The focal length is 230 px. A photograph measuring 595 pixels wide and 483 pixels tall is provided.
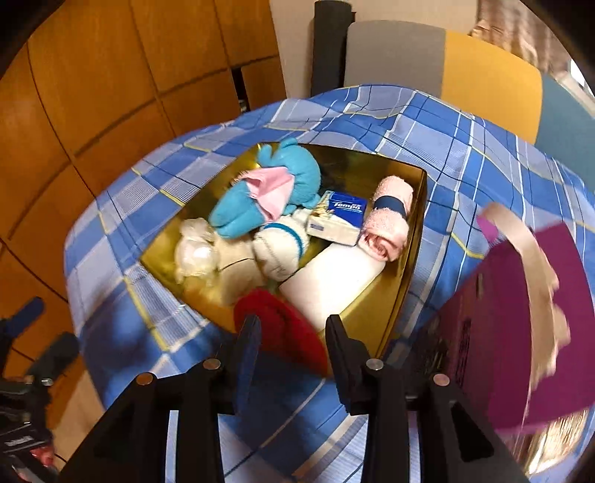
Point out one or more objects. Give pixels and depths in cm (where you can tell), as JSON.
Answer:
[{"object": "red fuzzy cloth", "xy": [283, 327], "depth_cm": 17.8}, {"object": "white roll", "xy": [335, 286], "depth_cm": 20.8}, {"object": "purple cardboard box", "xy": [521, 334]}, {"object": "navy band", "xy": [390, 205]}, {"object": "crumpled clear plastic bag", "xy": [195, 253]}]

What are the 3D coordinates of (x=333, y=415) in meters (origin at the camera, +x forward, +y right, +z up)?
(0.153, 0.034, -0.128)

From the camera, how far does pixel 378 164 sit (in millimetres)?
284

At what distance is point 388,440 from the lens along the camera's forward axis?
0.152ft

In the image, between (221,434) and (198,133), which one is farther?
(198,133)

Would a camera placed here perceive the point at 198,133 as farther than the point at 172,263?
Yes

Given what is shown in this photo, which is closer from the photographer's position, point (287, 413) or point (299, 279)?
point (287, 413)

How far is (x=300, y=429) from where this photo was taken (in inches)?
5.89

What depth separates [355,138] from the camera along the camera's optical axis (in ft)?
1.300

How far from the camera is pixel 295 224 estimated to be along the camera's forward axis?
228 millimetres

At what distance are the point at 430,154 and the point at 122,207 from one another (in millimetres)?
685

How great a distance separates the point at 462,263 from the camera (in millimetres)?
219

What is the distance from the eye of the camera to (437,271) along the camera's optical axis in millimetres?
218

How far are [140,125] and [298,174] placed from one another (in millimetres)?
775

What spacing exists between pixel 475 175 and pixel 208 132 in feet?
2.396

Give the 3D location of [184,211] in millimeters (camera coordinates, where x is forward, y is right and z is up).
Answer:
(282, -146, 66)

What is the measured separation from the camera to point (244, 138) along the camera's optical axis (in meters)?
0.504

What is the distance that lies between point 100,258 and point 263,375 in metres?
0.383
